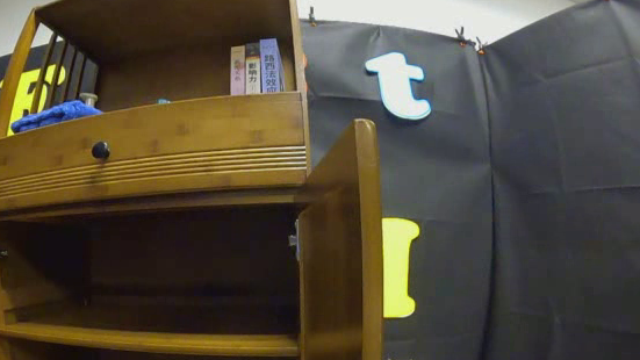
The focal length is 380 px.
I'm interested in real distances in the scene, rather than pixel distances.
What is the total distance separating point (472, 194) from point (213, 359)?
0.911 meters

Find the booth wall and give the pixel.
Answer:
(628, 238)

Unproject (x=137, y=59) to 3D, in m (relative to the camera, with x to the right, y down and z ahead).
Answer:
(-0.481, -0.408, 0.904)

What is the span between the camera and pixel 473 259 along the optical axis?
1.042 m

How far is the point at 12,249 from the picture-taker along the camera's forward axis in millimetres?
508

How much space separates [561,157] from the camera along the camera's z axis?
35.16 inches

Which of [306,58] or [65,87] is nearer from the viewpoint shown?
[65,87]

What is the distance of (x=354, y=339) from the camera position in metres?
0.187

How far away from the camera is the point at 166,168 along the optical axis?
45.9cm

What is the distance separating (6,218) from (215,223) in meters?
0.471

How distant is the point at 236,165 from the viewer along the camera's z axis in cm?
46.2

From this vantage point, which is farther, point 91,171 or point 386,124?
point 386,124

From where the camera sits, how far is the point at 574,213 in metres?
0.826

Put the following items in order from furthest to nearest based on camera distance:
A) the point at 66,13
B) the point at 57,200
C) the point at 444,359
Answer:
the point at 444,359 > the point at 66,13 > the point at 57,200

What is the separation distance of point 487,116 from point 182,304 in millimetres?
1139

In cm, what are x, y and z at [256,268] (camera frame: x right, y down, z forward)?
(-14.5, 22.8, 81.2)

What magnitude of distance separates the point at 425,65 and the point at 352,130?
111.5 centimetres

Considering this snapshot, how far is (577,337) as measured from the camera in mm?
708
